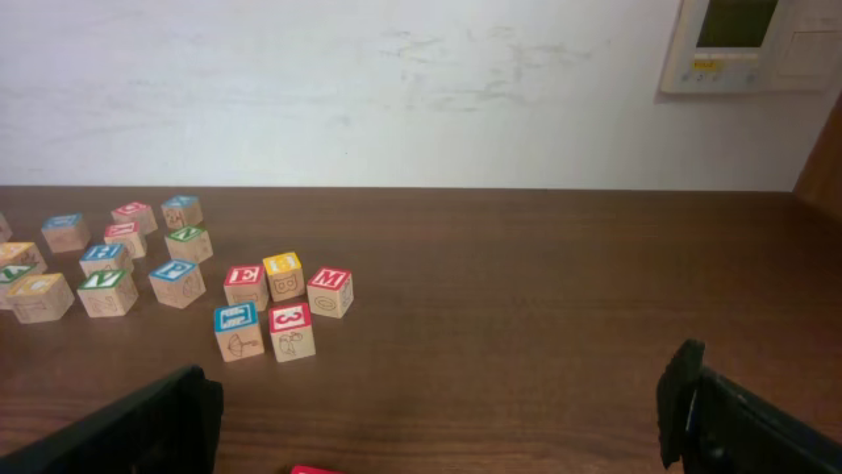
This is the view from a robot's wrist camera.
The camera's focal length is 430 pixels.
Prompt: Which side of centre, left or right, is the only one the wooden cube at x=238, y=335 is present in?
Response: left

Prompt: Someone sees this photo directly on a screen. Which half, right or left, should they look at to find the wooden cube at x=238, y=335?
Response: left

